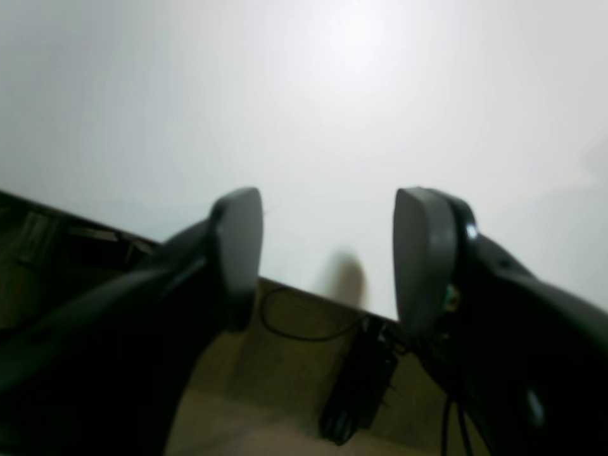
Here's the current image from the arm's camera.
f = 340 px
Estimate how far from the lens pixel column 588, row 102 is. [cm] Digits only.
15.3

Work out how much farther pixel column 62, row 202 lies from the camera than pixel column 222, row 212 does. [cm] Digits only.
6.3

Need depth of pixel column 457, row 72 from the camera. [cm] Digits only.
15.0

Say the depth of pixel column 306, row 275. [cm] Digits only.
15.2

At what distance from the camera does pixel column 164, row 107 appear? [cm] Digits only.
14.6

